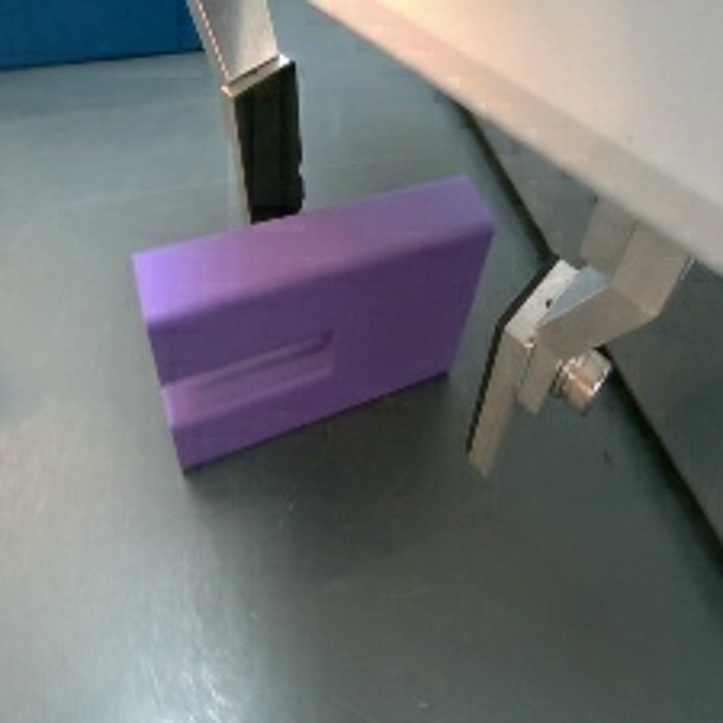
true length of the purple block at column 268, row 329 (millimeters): 97
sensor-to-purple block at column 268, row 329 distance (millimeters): 136
